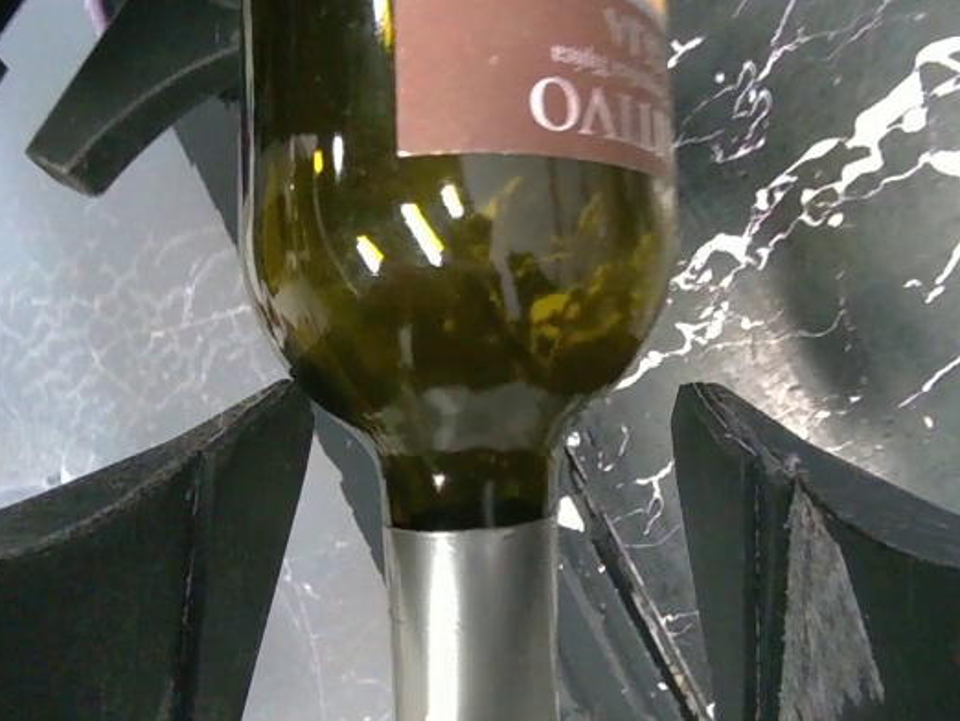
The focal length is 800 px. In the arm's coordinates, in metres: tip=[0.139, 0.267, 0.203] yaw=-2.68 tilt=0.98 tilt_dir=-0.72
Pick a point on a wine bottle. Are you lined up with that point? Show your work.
Wine bottle: at (460, 151)
Spot straight below the gripper: (492, 396)
Error right in the image ≈ 0.021 m (measured in the arm's xy plane; from this camera angle, the point appears left of the landing spot)
Error up in the image ≈ 0.036 m
Image right, in the arm's axes = (cos(yaw), sin(yaw)) = (cos(-2.68), sin(-2.68)) = (-0.895, -0.445)
Image up, in the arm's axes = (-sin(yaw), cos(yaw)) = (0.445, -0.895)
Move = error right · image right + error up · image up = 0.021 · (-0.895, -0.445) + 0.036 · (0.445, -0.895) = (-0.003, -0.042) m
New position = tip + move = (0.139, 0.267) + (-0.003, -0.042) = (0.136, 0.225) m
Distance to move = √((-0.003)² + (-0.042)²) = 0.042 m
Lined up (within 0.02 m)? 0.042 ≥ 0.02, so no
